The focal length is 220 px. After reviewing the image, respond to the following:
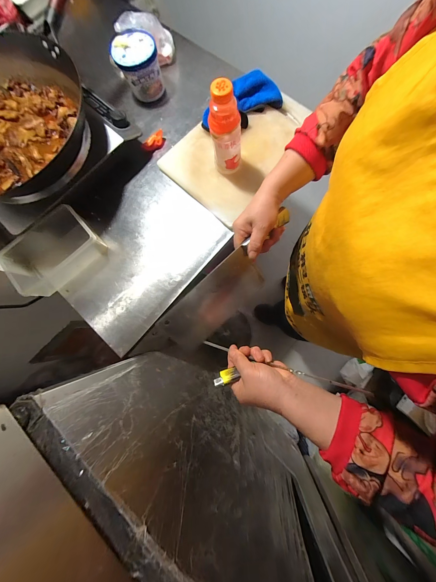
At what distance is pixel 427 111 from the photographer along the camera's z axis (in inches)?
5.33

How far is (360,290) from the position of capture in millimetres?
185

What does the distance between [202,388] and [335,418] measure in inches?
15.34

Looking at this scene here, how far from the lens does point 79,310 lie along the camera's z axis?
56.6 centimetres

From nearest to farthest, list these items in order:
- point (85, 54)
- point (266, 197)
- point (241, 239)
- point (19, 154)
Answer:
point (266, 197)
point (241, 239)
point (19, 154)
point (85, 54)

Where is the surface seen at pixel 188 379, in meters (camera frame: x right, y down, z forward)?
(-0.070, 0.219, 0.595)

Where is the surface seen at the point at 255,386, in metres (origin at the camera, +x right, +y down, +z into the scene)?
(0.054, 0.127, 0.315)

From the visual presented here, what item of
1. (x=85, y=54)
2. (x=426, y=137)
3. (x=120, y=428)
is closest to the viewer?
(x=426, y=137)

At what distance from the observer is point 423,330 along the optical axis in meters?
0.153

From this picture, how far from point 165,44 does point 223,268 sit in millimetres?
757

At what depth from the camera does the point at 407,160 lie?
15.6cm

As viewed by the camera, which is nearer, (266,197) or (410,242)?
(410,242)

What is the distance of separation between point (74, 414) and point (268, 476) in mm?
436

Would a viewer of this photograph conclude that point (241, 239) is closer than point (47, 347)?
Yes

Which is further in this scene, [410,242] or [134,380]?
[134,380]

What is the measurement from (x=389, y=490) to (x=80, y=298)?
64.5 cm

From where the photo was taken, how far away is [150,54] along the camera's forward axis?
0.518 m

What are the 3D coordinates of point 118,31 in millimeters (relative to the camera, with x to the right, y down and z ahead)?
(-254, -669, 517)

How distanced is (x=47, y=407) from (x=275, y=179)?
0.416 metres

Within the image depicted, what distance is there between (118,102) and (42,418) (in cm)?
79.9

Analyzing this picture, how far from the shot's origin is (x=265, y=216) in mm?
345

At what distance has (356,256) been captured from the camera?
0.615 ft

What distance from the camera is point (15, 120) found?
1.727ft
